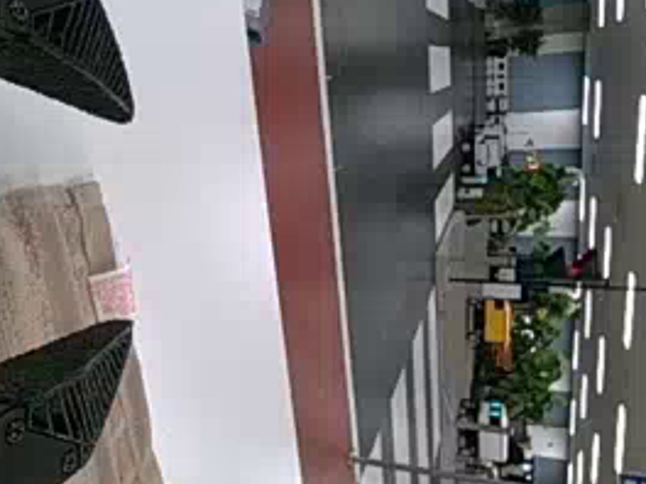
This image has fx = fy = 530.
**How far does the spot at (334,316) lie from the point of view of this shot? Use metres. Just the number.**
3.212

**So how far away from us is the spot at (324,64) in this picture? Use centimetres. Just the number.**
290.6

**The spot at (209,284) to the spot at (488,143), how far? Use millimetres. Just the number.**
9172

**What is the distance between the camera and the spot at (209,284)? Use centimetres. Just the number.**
35.0

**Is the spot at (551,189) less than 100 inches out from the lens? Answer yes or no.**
no

